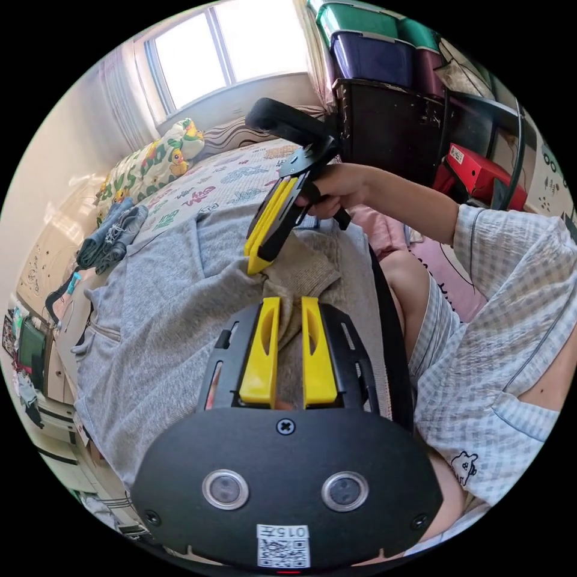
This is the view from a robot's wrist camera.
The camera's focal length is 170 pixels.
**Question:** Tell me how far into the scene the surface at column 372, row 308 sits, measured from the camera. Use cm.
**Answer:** Approx. 23.4 cm

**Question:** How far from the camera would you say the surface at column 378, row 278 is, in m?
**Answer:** Approx. 0.281 m

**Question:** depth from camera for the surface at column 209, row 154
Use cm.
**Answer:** Approx. 105.7 cm

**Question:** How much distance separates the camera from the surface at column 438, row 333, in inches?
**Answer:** Approx. 15.4 in

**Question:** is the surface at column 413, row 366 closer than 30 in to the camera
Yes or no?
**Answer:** Yes

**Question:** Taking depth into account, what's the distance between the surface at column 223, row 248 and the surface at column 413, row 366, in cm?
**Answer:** Approx. 64.9 cm

